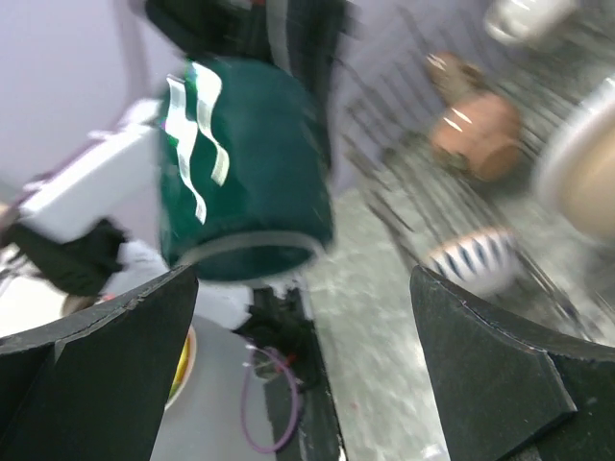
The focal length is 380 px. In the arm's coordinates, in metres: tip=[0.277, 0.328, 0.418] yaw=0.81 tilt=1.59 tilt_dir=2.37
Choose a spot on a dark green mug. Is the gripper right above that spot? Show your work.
Dark green mug: at (246, 216)
Going straight down, the gripper lands at: (539, 448)
Error right in the image ≈ -0.008 m
Error up in the image ≈ 0.017 m
Image right, in the arm's axes = (cos(yaw), sin(yaw)) = (cos(0.81), sin(0.81)) = (0.689, 0.724)
Image up, in the arm's axes = (-sin(yaw), cos(yaw)) = (-0.724, 0.689)
Move = error right × image right + error up × image up = -0.008 × (0.689, 0.724) + 0.017 × (-0.724, 0.689) = (-0.018, 0.006) m
Goal = tip + move = (0.277, 0.328) + (-0.018, 0.006) = (0.259, 0.334) m
Length of the move = √((-0.018)² + 0.006²) = 0.019 m
Lined up (within 0.02 m)? 0.019 < 0.02, so yes
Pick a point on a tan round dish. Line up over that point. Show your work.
Tan round dish: at (475, 136)
Going straight down, the gripper lands at: (539, 448)
Error right in the image ≈ 0.068 m, after correcting for the viewing angle (in raw pixels, the point is left of the landing spot)
Error up in the image ≈ 0.331 m
Image right, in the arm's axes = (cos(yaw), sin(yaw)) = (cos(0.81), sin(0.81)) = (0.689, 0.724)
Image up, in the arm's axes = (-sin(yaw), cos(yaw)) = (-0.724, 0.689)
Move = error right × image right + error up × image up = 0.068 × (0.689, 0.724) + 0.331 × (-0.724, 0.689) = (-0.193, 0.277) m
Goal = tip + move = (0.277, 0.328) + (-0.193, 0.277) = (0.084, 0.605) m
Length of the move = √((-0.193)² + 0.277²) = 0.338 m
Lined up before moving (within 0.02 m)? 0.338 ≥ 0.02, so no
